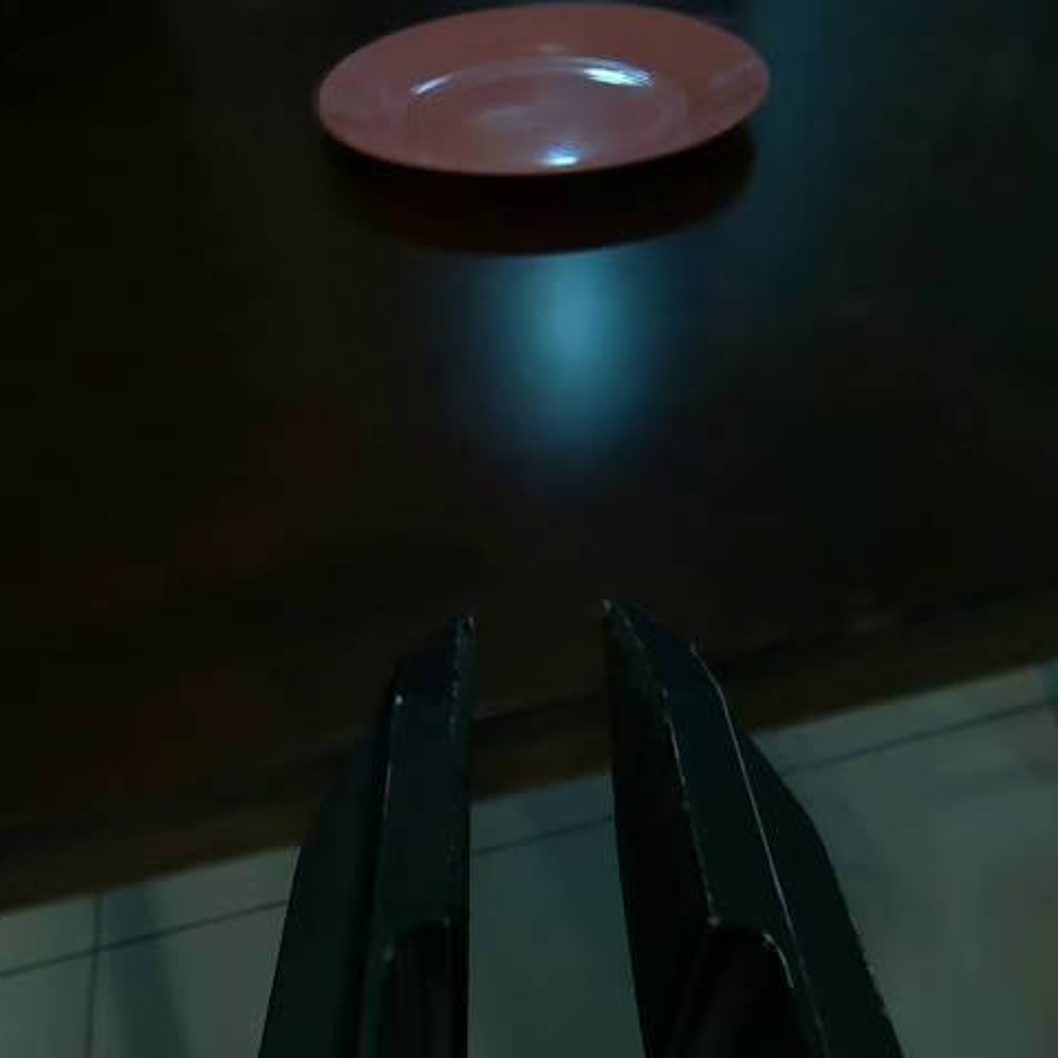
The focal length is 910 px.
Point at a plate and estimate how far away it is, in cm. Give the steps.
Position in the image: (565, 87)
Edge pixels: (320, 89), (765, 89)
Apparent size = 765 − 320 = 445 px
True size ≈ 18.3 cm
Distance from the camera = focal length × true size / apparent size = 910 × 18.3 / 445 = 37.4 cm
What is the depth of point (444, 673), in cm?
9.3
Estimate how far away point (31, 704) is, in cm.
18.8
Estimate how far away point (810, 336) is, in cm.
25.3
